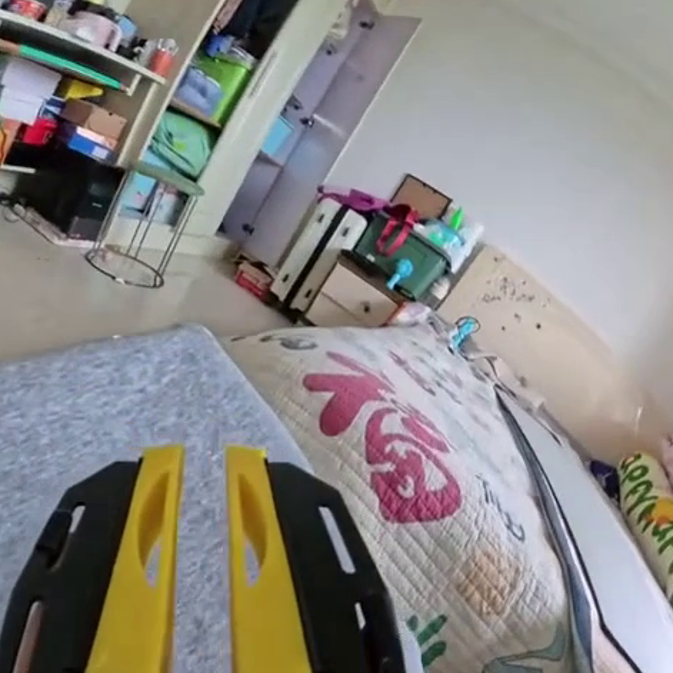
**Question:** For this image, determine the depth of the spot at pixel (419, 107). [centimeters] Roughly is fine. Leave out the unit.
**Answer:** 326

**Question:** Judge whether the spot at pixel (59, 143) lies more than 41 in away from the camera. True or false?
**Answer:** true

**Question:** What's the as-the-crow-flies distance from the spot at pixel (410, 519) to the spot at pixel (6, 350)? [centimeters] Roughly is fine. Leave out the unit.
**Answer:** 129

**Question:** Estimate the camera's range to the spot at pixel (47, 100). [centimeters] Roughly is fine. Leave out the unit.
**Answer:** 182

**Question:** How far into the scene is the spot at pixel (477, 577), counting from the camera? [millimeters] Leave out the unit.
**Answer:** 386

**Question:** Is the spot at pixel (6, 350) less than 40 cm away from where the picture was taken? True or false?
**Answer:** false

